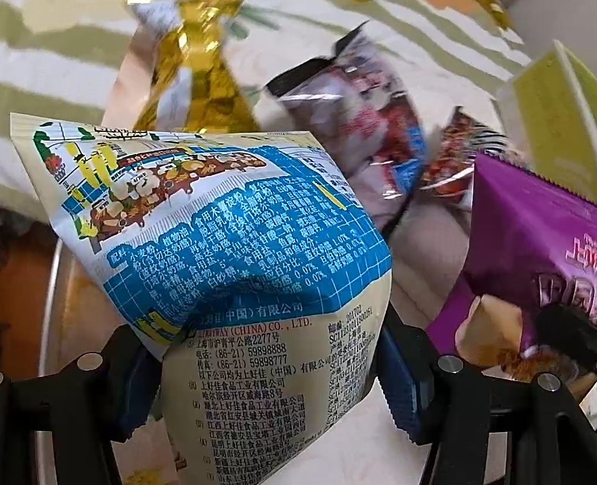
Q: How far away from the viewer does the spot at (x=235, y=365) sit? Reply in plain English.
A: The spot at (x=235, y=365) sits 3.2 in from the camera.
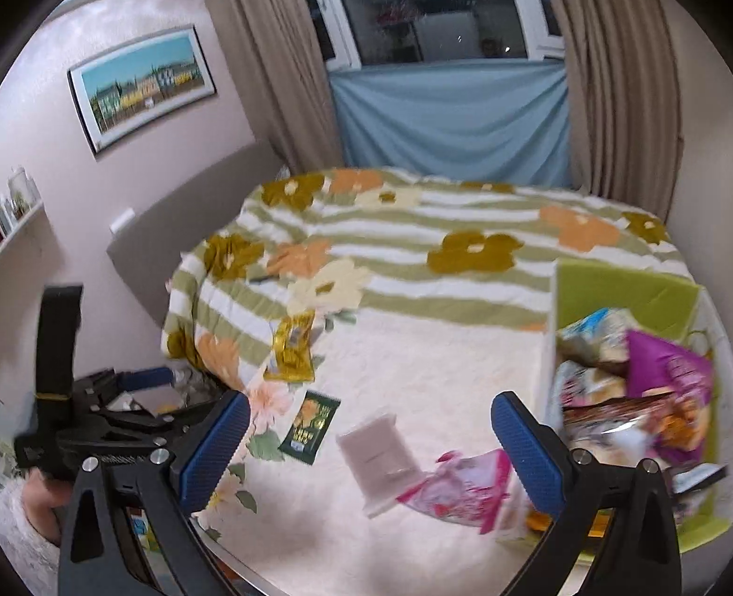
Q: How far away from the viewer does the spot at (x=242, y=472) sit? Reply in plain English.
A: The spot at (x=242, y=472) sits 12.3 in from the camera.
